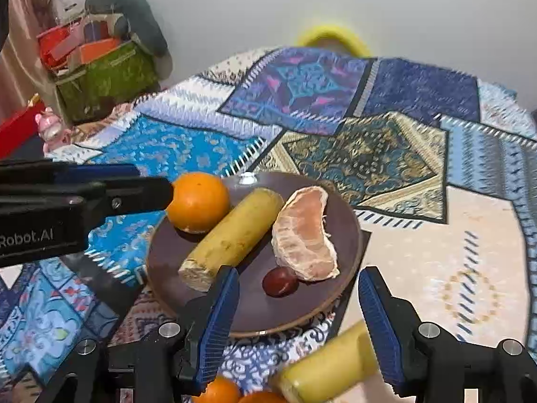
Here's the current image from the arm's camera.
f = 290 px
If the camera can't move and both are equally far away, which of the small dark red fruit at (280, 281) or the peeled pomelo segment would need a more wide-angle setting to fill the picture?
the peeled pomelo segment

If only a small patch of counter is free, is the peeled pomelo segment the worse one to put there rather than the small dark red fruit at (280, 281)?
yes

